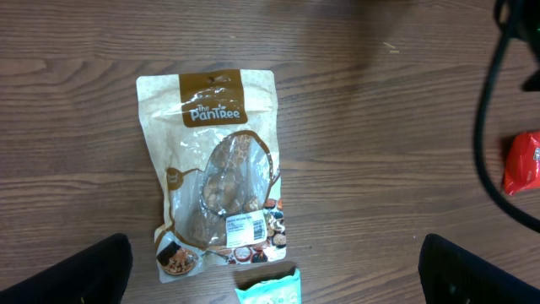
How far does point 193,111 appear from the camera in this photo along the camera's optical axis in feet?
0.95

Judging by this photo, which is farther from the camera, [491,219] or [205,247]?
[491,219]

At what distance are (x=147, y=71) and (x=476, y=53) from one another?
0.45 m

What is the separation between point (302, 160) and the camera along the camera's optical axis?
0.35 m

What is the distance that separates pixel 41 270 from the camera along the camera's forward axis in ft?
0.97

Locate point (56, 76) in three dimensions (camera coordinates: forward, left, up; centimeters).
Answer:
(29.1, 23.0, 8.2)

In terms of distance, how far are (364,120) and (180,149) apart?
237 mm

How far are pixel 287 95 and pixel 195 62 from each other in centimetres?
11.6

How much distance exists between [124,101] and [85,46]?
71 millimetres

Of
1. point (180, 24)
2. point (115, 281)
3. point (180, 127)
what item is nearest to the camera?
point (115, 281)

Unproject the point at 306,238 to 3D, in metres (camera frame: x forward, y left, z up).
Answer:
(0.355, -0.046, -0.111)

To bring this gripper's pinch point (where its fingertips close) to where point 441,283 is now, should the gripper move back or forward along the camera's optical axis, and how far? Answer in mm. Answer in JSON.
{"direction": "back", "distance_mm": 18}

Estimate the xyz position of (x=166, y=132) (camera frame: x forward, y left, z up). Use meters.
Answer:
(0.282, 0.108, 0.021)

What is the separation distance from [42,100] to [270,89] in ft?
0.81

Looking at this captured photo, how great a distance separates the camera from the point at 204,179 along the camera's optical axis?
0.973ft

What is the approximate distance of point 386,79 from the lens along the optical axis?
0.37 meters

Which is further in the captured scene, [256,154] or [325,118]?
[325,118]

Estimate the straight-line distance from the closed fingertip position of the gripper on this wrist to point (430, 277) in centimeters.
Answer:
5.1

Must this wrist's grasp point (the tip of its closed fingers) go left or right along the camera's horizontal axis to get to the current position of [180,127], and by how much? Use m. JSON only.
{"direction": "left", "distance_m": 0.094}

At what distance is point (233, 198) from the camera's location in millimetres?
311

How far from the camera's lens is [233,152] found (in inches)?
12.03

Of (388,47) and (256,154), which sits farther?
(388,47)

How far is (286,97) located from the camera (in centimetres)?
34.2

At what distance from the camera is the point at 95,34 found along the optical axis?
296 millimetres

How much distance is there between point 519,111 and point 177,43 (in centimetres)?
50.3

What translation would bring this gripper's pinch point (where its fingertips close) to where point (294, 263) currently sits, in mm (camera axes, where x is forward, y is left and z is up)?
(258, -31, -109)

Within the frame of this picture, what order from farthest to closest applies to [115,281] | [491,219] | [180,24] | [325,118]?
1. [491,219]
2. [325,118]
3. [180,24]
4. [115,281]
